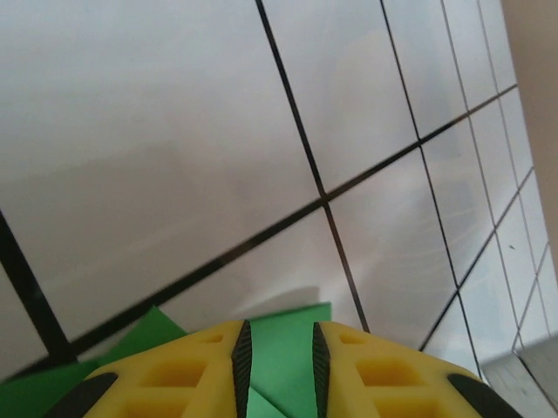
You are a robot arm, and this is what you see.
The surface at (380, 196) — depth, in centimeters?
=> 17.0 centimeters
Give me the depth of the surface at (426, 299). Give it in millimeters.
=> 193 millimeters
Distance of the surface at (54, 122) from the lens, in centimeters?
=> 7.8 centimeters
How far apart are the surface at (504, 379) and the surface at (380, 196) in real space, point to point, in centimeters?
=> 10.1 centimeters
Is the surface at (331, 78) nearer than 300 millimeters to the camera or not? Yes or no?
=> yes
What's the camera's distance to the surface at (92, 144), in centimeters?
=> 8.3 centimeters
